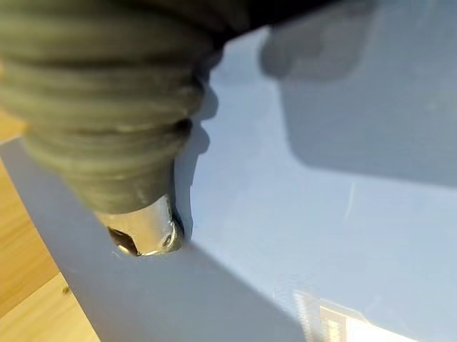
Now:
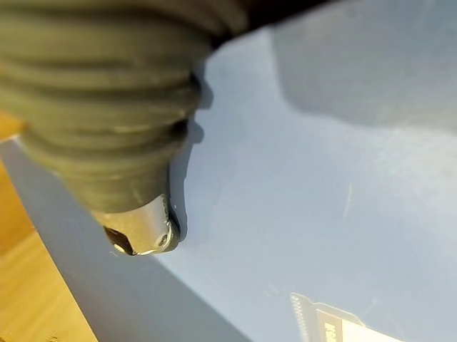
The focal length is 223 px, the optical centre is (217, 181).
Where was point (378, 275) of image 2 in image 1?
out of view
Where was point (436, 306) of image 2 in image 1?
out of view
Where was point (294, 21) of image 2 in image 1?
moved
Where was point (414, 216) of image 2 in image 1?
out of view
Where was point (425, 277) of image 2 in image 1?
out of view
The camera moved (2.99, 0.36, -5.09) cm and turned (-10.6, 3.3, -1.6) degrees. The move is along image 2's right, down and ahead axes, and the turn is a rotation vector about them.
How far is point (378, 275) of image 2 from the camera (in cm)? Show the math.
Same point in image 1: out of view, so can't triangulate
Depth by eye ≈ 8.5 cm
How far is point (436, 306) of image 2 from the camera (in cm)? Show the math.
Same point in image 1: out of view, so can't triangulate
Depth by eye ≈ 7.7 cm
